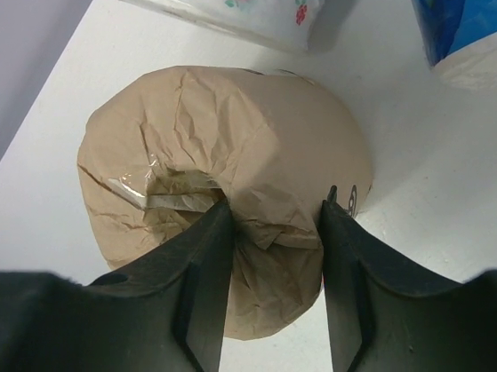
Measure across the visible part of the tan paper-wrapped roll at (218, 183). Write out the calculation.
Actual span ≈ 9.3 cm
Edges: (89, 120), (316, 232)
Span in the image = √((316 - 89)² + (232 - 120)²) = 253 px
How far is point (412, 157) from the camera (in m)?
0.22
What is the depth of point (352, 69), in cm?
22.4
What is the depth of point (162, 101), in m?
0.13
